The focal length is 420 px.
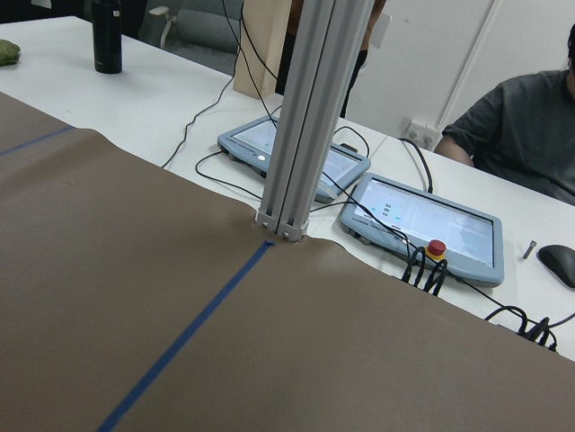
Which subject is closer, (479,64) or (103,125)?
(103,125)

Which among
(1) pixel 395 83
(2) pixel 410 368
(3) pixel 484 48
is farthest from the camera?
(1) pixel 395 83

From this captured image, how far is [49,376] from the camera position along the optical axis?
356 millimetres

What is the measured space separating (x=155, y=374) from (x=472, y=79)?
221.3cm

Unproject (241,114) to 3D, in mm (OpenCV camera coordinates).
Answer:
(-125, -263, 1097)

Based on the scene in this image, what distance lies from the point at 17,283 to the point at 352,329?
1.167 feet

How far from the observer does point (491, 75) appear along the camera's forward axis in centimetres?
208.6

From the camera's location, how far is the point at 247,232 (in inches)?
21.87

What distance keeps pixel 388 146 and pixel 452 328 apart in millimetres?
710

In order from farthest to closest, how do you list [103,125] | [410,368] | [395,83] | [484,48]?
[395,83]
[484,48]
[103,125]
[410,368]

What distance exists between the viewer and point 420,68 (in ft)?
7.224

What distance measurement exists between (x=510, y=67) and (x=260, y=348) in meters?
2.152

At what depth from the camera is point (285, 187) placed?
51.9 centimetres

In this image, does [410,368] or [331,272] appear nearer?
[410,368]

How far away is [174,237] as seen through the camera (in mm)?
524

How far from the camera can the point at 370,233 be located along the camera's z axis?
2.423ft

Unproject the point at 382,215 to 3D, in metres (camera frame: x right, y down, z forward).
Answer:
(0.179, 0.002, 0.795)

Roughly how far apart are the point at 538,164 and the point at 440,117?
1.168 metres

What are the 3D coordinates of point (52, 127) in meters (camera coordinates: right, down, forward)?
(-0.382, -0.141, 0.671)

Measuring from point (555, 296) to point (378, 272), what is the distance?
0.422 metres

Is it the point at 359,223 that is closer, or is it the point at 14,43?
the point at 359,223

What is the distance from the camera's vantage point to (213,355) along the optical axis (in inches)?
15.88

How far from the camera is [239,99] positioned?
3.858 feet
